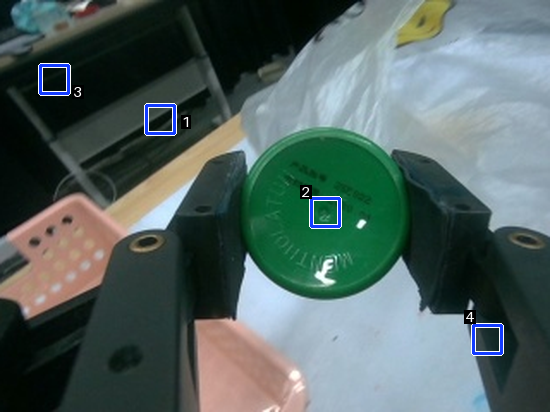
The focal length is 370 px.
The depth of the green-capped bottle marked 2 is 98 millimetres.
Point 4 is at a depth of 72 millimetres.
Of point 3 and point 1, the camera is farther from point 1.
